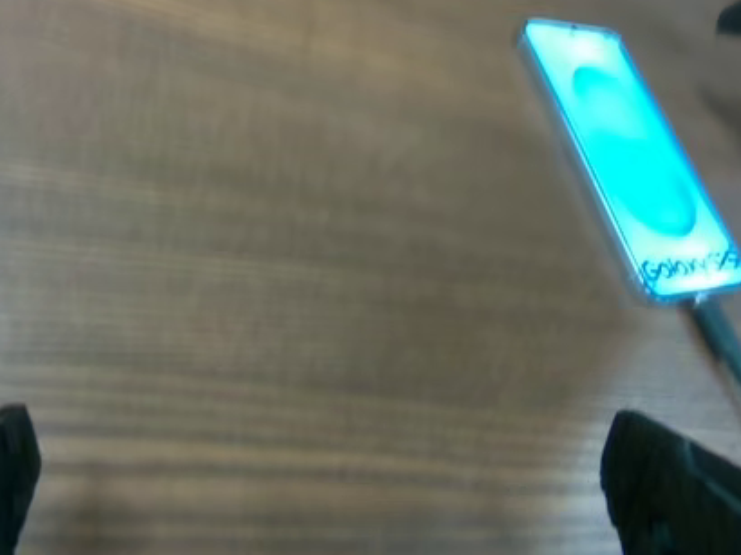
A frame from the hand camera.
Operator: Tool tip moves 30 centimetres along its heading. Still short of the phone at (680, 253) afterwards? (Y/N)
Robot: N.
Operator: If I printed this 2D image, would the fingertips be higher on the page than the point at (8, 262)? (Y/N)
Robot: N.
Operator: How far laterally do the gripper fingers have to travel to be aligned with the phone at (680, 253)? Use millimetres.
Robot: 150 millimetres right.
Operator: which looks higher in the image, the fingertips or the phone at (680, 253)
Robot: The phone at (680, 253).
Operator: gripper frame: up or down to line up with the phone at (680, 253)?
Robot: Down.
